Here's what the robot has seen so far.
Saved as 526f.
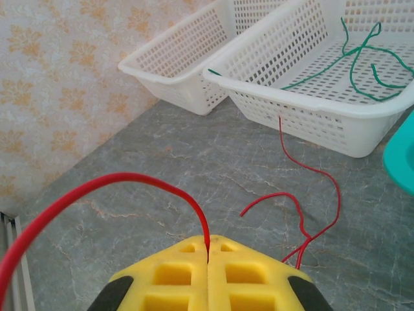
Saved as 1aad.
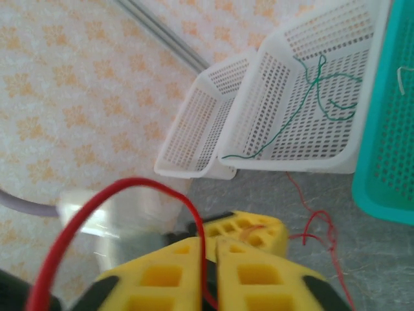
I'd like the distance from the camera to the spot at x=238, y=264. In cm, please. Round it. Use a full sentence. The z-distance from the camera to the spot at x=238, y=264 is 7 cm.
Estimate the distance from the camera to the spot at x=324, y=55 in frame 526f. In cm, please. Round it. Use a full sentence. The spot at x=324, y=55 in frame 526f lies at roughly 47 cm from the camera.
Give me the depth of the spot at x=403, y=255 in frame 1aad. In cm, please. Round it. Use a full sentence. The distance between the lens and the spot at x=403, y=255 in frame 1aad is 30 cm.
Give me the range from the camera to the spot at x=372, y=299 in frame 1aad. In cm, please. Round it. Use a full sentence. The depth of the spot at x=372, y=299 in frame 1aad is 30 cm.
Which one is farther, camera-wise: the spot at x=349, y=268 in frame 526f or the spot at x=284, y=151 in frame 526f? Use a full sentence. Of the spot at x=349, y=268 in frame 526f and the spot at x=284, y=151 in frame 526f, the one with the larger depth is the spot at x=284, y=151 in frame 526f.
